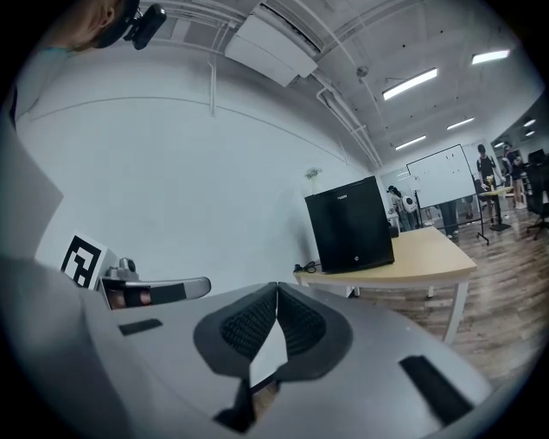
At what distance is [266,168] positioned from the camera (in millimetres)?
1005

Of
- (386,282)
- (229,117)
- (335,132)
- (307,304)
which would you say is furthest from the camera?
(335,132)

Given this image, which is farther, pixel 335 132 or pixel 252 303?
pixel 335 132

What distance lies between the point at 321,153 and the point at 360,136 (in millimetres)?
1884

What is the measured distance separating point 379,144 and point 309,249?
488.2 centimetres

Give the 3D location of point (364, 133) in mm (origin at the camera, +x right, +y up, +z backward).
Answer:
(2105, 2030, -2357)

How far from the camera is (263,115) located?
3.798 feet

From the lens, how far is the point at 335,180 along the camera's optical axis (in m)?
1.791

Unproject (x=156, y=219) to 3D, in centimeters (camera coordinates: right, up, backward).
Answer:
(-56.9, -0.2, -50.8)

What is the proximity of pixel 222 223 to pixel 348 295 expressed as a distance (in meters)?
1.782

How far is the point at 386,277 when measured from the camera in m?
0.464

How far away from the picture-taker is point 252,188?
878mm

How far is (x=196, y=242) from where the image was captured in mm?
603

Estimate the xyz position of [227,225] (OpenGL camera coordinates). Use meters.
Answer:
(-0.268, -0.032, -0.723)

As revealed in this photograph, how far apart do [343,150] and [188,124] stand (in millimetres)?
3085

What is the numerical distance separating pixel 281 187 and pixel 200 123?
0.790m

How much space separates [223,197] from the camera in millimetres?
744

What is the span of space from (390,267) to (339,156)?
7.831 feet

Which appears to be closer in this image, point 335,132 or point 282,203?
point 282,203

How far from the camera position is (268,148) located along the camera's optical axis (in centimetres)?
107.9

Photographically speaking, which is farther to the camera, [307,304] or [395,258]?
[395,258]

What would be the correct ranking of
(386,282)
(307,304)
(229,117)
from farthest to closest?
(229,117), (386,282), (307,304)

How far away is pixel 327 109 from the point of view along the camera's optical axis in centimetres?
227.5
